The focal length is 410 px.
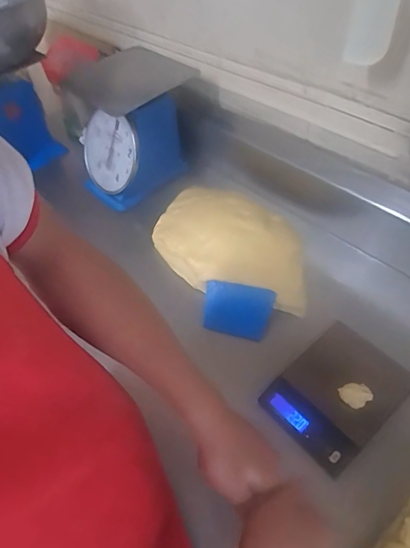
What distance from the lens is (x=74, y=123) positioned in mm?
1219

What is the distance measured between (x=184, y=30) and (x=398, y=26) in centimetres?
67.1

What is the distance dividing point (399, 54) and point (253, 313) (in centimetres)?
53.0

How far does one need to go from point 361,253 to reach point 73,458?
716mm

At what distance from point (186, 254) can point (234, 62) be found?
0.504 m

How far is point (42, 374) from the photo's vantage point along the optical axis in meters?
0.289

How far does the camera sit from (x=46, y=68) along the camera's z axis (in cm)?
113.5

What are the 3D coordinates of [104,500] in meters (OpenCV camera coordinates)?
(-0.080, 0.181, 0.325)

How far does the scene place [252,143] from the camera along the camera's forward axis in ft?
3.014

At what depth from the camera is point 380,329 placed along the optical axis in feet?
2.825

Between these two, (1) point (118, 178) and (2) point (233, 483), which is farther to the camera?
(1) point (118, 178)

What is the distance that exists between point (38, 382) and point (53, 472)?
0.204 feet

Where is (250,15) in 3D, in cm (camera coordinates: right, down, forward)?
(11.1, -62.4, 98.5)

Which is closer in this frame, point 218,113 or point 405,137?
point 405,137

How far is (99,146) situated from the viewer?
3.364 ft

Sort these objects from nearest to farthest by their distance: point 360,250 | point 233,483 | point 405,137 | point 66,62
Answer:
point 233,483 < point 405,137 < point 360,250 < point 66,62

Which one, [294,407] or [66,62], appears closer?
[294,407]

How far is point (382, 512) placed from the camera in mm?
535

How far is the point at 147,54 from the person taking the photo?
1.077m

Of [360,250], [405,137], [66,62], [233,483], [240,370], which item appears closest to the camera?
[233,483]

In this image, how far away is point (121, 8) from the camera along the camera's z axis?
1176 mm

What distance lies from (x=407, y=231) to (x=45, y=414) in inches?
27.65

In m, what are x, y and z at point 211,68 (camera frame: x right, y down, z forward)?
(0.017, -0.513, 1.017)
